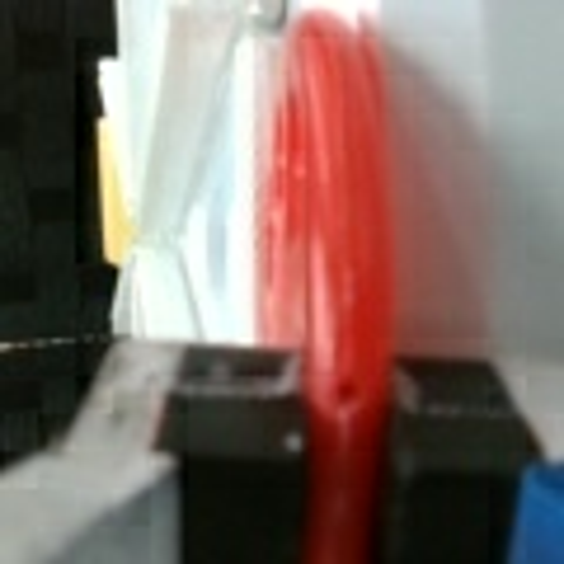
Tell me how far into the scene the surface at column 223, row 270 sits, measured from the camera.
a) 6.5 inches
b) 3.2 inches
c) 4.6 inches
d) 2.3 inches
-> a
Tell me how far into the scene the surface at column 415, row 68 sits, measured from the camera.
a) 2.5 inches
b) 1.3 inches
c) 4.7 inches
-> a
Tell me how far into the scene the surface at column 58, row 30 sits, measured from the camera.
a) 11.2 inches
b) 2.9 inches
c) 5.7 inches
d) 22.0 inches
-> d
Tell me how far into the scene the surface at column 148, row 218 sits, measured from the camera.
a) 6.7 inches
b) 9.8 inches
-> a
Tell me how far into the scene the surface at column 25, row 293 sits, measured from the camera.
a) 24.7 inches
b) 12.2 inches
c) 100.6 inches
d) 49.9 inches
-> a
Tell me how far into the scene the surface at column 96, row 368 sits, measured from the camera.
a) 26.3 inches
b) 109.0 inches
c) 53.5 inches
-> a
